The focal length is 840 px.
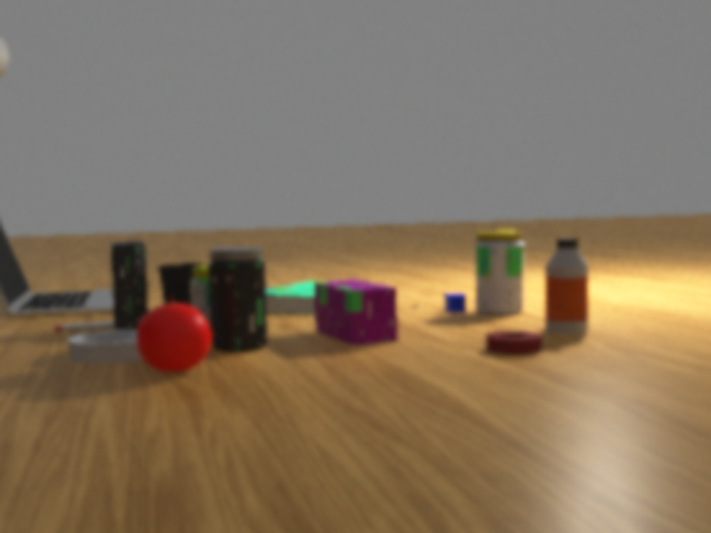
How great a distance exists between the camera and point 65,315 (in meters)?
1.424

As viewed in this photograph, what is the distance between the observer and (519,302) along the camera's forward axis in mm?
1354

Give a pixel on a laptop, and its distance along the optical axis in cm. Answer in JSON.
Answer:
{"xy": [16, 287], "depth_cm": 155.1}

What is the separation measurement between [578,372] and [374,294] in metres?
0.294

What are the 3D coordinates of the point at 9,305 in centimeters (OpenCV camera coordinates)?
(-60.0, 6.7, 141.2)

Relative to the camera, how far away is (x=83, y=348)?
0.994 m

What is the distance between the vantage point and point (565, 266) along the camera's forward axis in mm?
1167

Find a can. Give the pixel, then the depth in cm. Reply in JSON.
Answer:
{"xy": [130, 284], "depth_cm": 123.1}

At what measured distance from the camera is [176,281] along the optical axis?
1.229 meters

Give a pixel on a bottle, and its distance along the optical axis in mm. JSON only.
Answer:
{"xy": [565, 289], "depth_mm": 1168}

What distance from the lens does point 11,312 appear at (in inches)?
55.15

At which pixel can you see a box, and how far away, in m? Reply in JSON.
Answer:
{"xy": [356, 312], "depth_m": 1.095}

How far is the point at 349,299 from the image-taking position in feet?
3.598

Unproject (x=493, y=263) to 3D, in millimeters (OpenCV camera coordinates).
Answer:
(216, -3, 1342)

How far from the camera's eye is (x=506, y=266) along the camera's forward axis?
1339 millimetres
